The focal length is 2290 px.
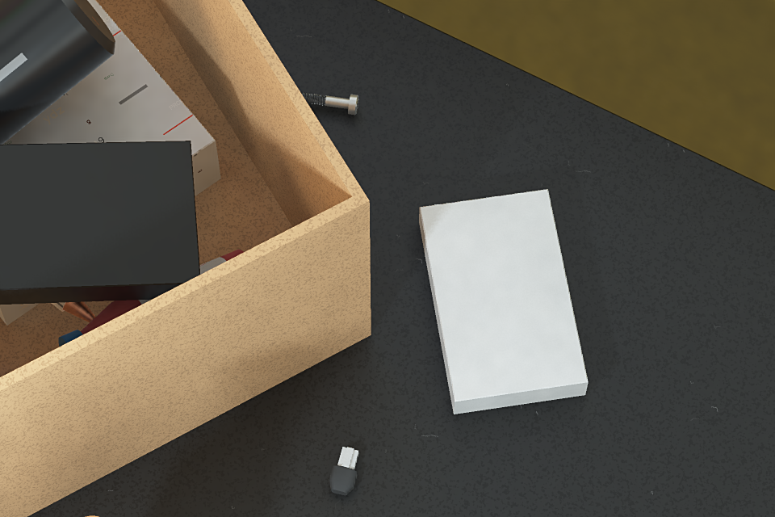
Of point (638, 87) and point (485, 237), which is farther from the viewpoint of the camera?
point (638, 87)

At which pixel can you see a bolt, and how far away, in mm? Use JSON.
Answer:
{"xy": [334, 102], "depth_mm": 1722}

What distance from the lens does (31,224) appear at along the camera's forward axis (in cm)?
152.8

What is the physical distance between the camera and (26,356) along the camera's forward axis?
5.392ft

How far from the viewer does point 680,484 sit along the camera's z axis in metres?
1.607

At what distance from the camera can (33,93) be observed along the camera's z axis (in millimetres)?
1576

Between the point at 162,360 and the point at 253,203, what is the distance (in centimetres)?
23.4

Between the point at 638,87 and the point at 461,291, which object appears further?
the point at 638,87

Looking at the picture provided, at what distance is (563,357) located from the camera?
63.72 inches

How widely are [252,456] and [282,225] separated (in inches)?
7.09

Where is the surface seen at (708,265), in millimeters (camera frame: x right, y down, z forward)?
(235, 5, 1678)

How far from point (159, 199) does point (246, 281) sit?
4.93 inches

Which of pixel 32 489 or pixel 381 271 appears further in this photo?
pixel 381 271

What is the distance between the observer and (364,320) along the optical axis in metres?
1.623

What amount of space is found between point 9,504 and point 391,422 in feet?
0.899

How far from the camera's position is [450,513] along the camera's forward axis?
62.91 inches

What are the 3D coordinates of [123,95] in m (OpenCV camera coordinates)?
(-0.192, -0.118, 1.662)

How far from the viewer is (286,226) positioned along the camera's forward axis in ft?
5.535
